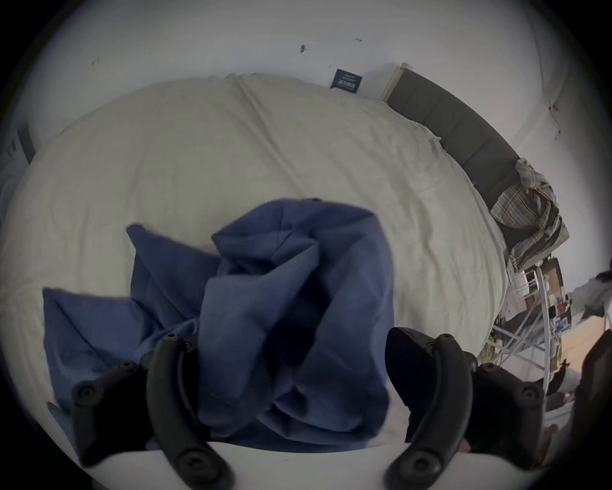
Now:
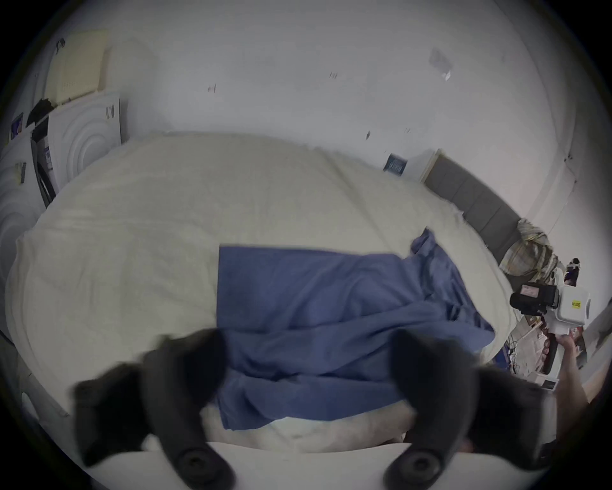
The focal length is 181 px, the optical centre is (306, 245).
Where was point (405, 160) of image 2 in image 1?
[359, 76]
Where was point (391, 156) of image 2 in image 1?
[339, 72]
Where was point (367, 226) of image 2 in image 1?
[261, 179]
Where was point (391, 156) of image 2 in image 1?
[338, 72]
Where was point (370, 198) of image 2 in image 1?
[287, 124]
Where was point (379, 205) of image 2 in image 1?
[303, 132]
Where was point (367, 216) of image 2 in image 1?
[267, 157]
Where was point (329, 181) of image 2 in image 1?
[216, 115]
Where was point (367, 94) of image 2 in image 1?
[296, 2]
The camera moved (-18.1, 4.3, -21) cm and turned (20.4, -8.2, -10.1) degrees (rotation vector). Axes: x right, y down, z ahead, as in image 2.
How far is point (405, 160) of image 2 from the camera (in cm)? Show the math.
In image 1: (359, 76)
Lens distortion: too large to triangulate
Depth by eye ≈ 113.8 cm
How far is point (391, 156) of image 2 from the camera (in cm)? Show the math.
In image 1: (338, 72)
Lens distortion: too large to triangulate
Depth by eye ≈ 110.9 cm
